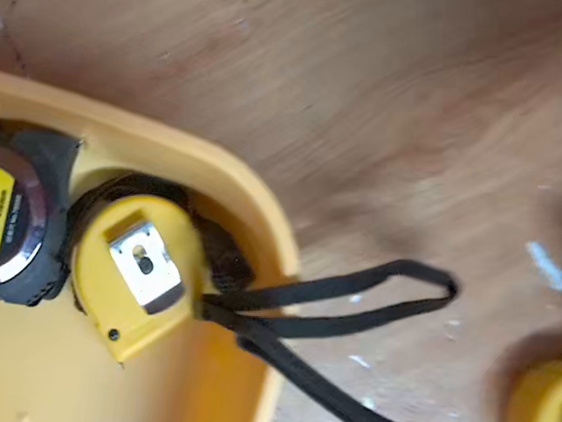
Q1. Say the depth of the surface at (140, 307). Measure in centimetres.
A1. 23.3

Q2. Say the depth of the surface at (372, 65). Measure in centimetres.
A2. 29.8

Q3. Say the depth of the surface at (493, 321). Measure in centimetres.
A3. 31.6

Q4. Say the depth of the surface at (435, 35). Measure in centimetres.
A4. 30.9

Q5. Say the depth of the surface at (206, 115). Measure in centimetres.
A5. 27.1

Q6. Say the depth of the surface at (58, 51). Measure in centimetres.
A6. 24.9

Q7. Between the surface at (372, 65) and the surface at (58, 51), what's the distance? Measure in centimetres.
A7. 14.5

